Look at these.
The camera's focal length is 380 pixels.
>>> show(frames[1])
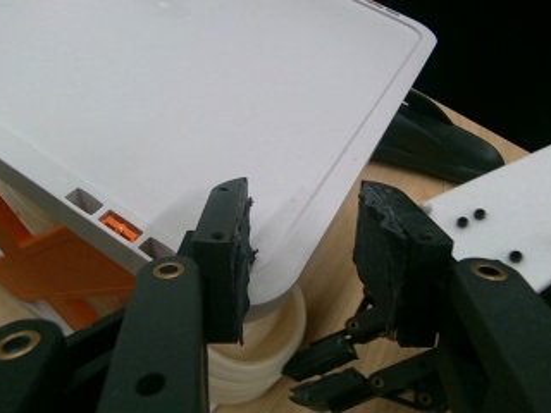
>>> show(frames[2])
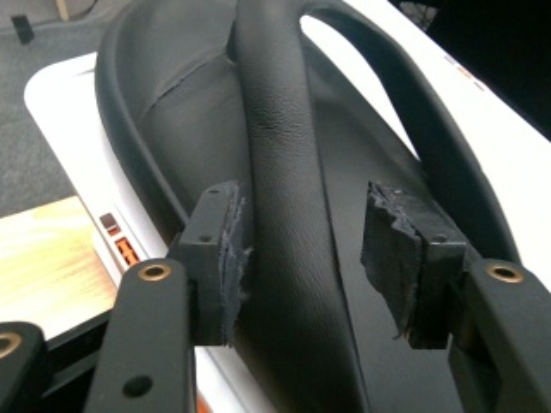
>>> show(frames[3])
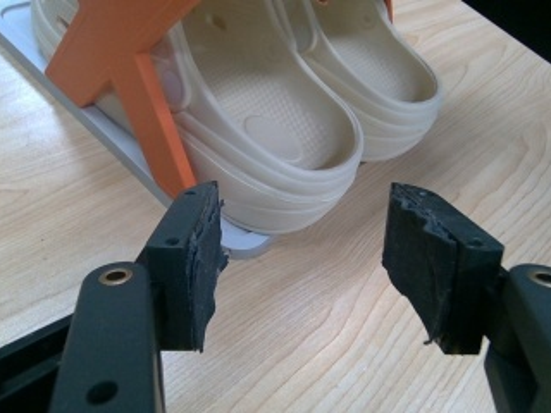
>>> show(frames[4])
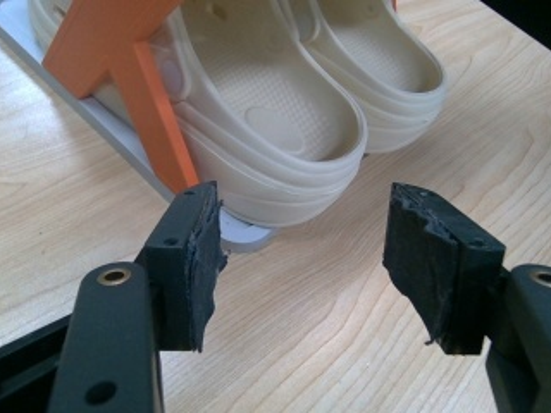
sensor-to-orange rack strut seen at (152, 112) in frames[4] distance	7 inches
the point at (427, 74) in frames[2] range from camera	9 inches
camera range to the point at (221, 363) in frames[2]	5 inches
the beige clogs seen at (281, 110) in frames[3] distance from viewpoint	9 inches
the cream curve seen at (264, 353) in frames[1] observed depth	8 inches
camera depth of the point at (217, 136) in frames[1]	6 inches
